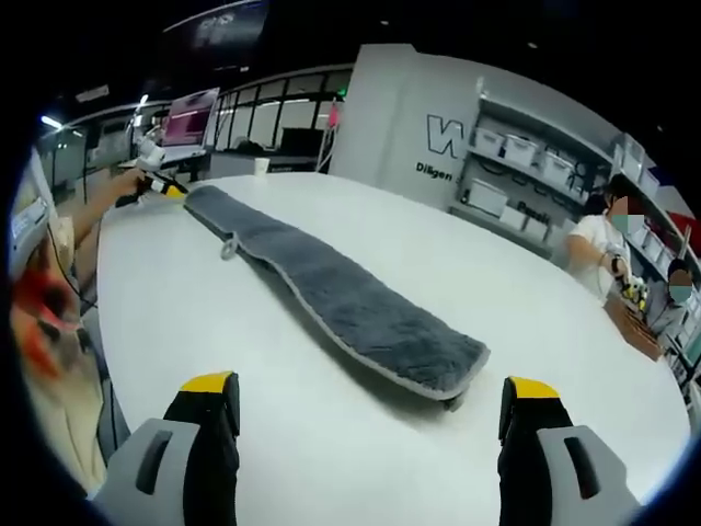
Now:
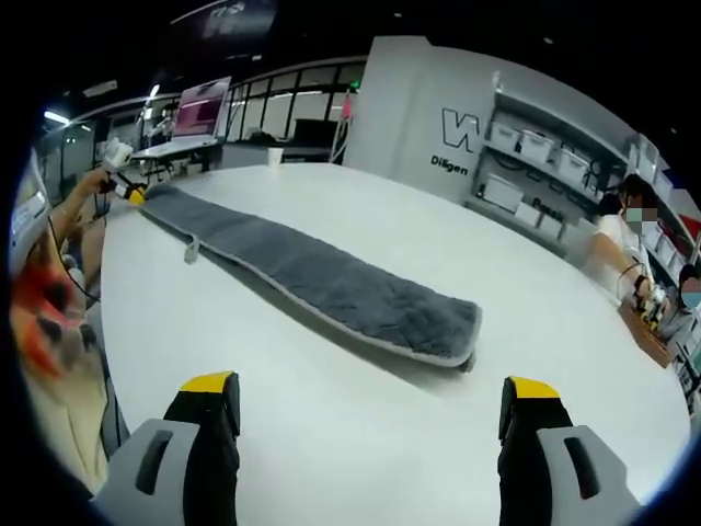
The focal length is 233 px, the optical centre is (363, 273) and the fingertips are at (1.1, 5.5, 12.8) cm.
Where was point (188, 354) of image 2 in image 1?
[186, 350]
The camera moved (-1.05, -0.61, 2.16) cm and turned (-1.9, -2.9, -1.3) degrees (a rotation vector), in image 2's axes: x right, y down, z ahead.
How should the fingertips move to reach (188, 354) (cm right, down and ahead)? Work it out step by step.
Match in image 1: (186, 350)
Lens distortion: large, but it has little effect on this depth
Corrected for the turn = (186, 350) rotated by (1.9, 2.9, 1.3) degrees = (204, 335)
Disparity in y = 335 - 354 = -19 px
Pixels from centre = 335 - 273 = 62 px
Depth = (focal length · move down - pixels from centre · move ahead) / disparity = (233 · (-0.61) - 62 · 2.16) / (-19) = (-142.13 - 133.92) / (-19) = -276.05 / (-19) = 14.5 cm
Right of the camera ≈ -14.6 cm
Down from the camera ≈ 6.8 cm
From the fingertips = (right, down, depth) - fingertips = (-14.6, 6.8, 14.5) - (1.1, 5.5, 12.8) = (-15.7, 1.3, 1.7) cm
Between the fingers? no
